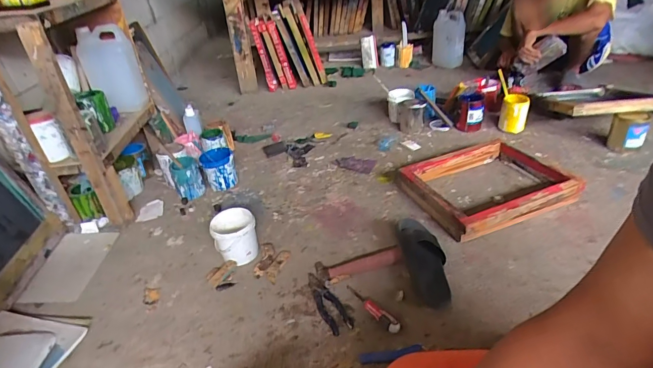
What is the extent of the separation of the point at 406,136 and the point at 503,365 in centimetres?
118.2

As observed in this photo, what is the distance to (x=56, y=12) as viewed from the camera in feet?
3.23

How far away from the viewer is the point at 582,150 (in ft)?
4.36

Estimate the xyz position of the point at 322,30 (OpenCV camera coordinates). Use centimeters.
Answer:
(-2.3, -93.3, 235.9)

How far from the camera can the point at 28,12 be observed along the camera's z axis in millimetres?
888

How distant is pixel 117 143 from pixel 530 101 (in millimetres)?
1405

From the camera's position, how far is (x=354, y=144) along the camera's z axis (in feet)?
4.96

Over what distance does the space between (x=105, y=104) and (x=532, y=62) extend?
1544 mm

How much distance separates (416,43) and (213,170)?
134.4cm

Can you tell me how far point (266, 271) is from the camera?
102.1 cm

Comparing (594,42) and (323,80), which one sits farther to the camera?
(323,80)

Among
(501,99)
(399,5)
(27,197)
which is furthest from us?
(399,5)

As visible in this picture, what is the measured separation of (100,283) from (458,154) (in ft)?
3.68

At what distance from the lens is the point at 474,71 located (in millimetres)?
2008

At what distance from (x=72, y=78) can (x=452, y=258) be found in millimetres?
1339

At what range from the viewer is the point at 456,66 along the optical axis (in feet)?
6.54

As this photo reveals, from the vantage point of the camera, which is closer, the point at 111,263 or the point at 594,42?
the point at 111,263

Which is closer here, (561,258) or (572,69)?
(561,258)

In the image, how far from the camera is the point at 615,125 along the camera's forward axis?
1257 millimetres

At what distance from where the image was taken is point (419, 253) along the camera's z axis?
0.92m

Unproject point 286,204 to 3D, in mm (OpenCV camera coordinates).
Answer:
(-131, 67, 1270)

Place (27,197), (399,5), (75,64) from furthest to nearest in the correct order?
(399,5) > (75,64) > (27,197)

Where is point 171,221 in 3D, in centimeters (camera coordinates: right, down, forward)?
(-49.3, 11.9, 123.4)
